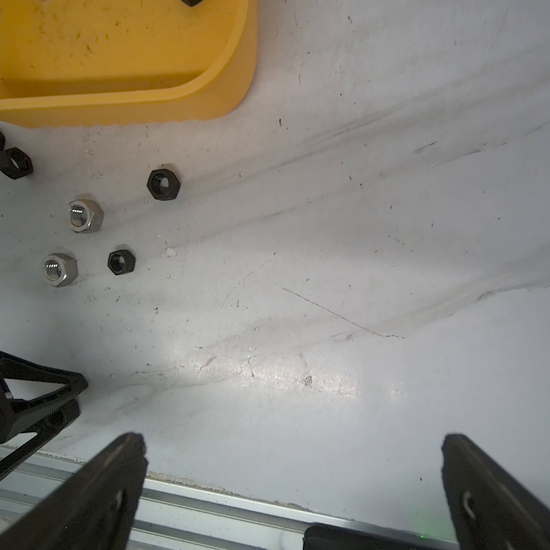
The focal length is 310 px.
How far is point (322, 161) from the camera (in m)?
0.229
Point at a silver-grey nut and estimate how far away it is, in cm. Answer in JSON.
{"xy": [58, 266], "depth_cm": 26.3}
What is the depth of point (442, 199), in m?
0.220
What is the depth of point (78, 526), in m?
0.068
